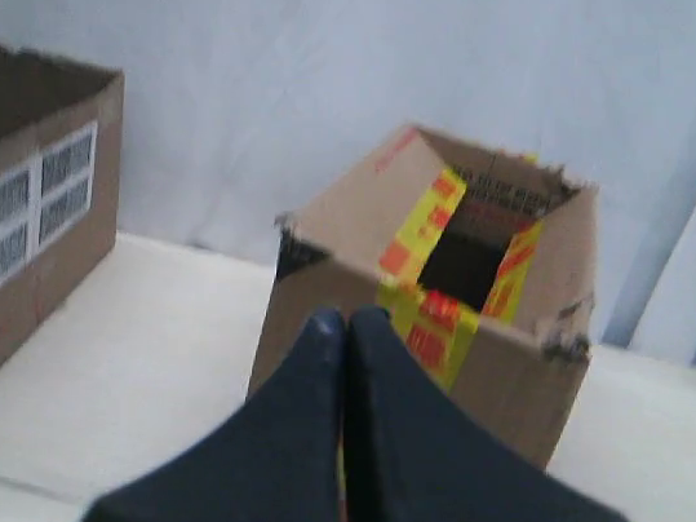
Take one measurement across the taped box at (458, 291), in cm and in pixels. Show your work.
Real span ≈ 17.1 cm
Opposite edges: (281, 245), (586, 324)
Span in the image = √((586 − 281)² + (324 − 245)²) = 315 px
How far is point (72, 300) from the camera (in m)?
0.633
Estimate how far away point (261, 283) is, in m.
0.730
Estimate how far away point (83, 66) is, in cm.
66.1
